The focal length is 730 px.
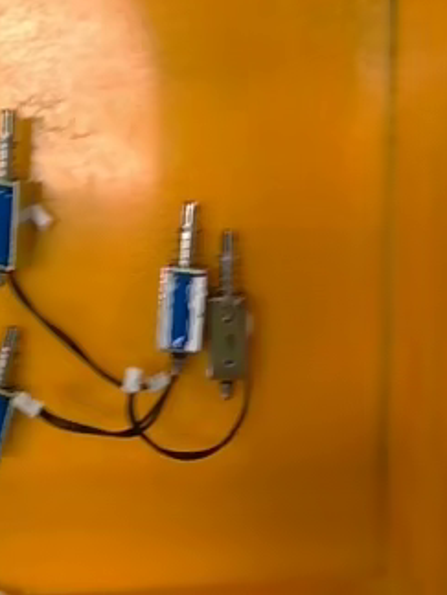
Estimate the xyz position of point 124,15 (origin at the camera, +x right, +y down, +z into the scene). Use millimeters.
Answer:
(-34, -95, 247)

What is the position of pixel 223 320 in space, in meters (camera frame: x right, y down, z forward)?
(0.000, 0.008, 0.250)

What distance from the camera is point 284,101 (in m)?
0.256

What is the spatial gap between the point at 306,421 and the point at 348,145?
0.104 meters

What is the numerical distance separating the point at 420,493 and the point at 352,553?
0.181ft

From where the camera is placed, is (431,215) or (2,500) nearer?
(431,215)

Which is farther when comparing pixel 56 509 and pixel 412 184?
pixel 56 509

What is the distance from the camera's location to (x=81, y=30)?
0.247 m

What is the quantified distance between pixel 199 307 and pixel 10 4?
0.395 ft

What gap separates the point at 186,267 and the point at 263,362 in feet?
0.162

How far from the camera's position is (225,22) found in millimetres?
250

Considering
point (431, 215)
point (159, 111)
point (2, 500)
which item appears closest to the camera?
point (431, 215)

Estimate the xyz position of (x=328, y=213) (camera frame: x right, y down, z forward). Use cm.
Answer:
(3.8, -3.0, 26.4)

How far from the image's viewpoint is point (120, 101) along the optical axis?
9.93 inches

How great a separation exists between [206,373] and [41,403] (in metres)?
0.059

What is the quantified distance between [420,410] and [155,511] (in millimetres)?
109

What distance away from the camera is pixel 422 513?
24.9 cm

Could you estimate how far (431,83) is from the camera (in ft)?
0.749

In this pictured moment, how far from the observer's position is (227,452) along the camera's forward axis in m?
0.277

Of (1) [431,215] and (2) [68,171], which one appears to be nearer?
(1) [431,215]

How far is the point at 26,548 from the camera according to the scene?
0.278 metres

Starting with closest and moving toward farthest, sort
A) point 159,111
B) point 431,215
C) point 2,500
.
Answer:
1. point 431,215
2. point 159,111
3. point 2,500

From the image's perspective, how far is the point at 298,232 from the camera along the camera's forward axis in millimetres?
264
